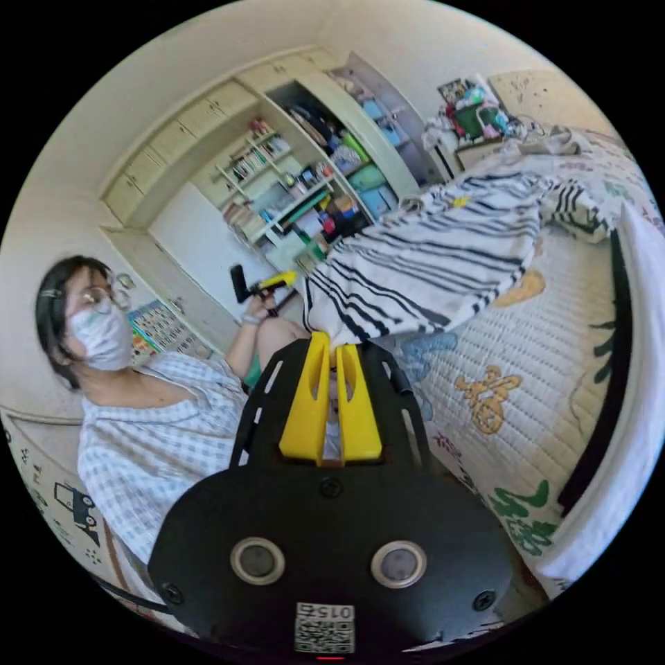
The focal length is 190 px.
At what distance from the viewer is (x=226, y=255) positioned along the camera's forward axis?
2095 mm

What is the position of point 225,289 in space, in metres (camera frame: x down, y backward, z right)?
(-0.616, -2.270, -1.372)

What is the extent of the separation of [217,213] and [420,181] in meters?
2.618

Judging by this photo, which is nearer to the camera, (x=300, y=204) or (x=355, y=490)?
(x=355, y=490)

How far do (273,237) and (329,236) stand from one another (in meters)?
0.693

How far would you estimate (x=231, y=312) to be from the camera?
2.415 metres

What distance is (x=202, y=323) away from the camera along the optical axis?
5.593ft

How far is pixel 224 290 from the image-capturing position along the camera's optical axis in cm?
227.2

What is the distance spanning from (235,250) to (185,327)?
1213 mm

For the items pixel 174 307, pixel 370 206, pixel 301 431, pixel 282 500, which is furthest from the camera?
pixel 370 206

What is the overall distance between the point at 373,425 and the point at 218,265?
8.767 ft

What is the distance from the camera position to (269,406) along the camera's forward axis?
0.237 ft

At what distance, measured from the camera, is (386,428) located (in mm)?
64

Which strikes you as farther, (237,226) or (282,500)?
(237,226)

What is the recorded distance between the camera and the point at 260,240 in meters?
1.811

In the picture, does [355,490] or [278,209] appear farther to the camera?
[278,209]

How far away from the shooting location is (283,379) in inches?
3.30

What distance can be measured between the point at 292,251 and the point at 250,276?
2.651ft

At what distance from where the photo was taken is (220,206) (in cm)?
181.4

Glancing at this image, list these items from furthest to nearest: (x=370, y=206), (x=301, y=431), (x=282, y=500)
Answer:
(x=370, y=206) > (x=301, y=431) > (x=282, y=500)

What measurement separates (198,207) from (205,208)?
102 mm

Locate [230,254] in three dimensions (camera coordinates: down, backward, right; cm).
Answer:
(-101.7, -210.7, -125.3)

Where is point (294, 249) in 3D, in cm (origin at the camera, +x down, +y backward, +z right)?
(-86.4, -180.8, -36.4)
